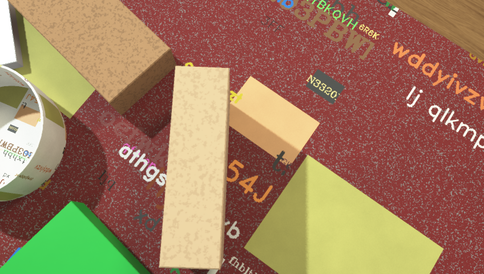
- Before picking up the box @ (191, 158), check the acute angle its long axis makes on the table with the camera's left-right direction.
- ~88°
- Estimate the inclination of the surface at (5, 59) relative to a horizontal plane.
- ~0°
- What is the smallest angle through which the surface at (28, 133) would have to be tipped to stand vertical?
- ~90°
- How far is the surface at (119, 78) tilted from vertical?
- ~90°
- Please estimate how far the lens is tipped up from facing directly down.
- ~13°
